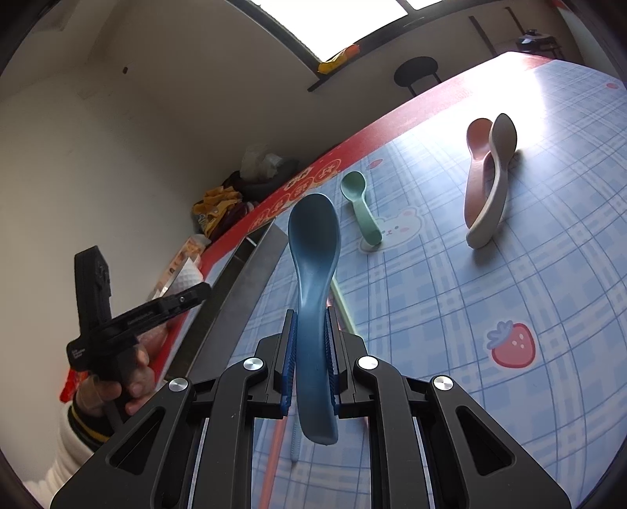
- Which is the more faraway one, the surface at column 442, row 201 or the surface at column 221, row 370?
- Probably the surface at column 221, row 370.
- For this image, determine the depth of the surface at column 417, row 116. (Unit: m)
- About 0.349 m.
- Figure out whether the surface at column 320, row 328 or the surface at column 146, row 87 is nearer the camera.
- Looks like the surface at column 320, row 328.
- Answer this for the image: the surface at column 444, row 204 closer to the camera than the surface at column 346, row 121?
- Yes.
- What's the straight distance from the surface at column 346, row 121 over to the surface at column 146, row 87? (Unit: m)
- Looks like 1.338 m.
